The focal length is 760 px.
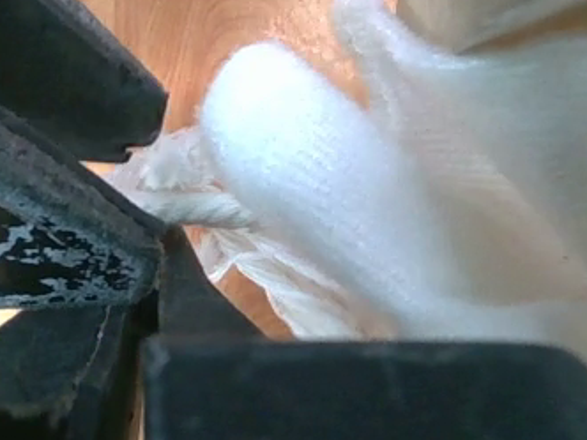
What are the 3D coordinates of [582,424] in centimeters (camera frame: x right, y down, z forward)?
(1.2, 0.9, 3.5)

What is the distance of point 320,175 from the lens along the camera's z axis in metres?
0.08

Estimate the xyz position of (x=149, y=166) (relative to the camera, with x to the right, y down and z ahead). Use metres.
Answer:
(-0.026, -0.010, 0.134)

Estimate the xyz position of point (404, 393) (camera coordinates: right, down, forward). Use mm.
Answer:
(5, 7, 35)

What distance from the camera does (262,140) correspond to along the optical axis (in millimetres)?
82

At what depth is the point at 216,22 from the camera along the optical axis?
0.17 metres

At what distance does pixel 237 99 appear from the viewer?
83 mm

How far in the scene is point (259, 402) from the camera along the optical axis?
0.03m

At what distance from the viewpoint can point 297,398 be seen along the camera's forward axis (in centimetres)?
3.4

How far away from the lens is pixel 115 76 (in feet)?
0.32

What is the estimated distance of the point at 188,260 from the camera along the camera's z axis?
118 mm

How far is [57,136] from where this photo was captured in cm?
10.4

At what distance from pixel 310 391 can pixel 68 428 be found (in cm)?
3.1
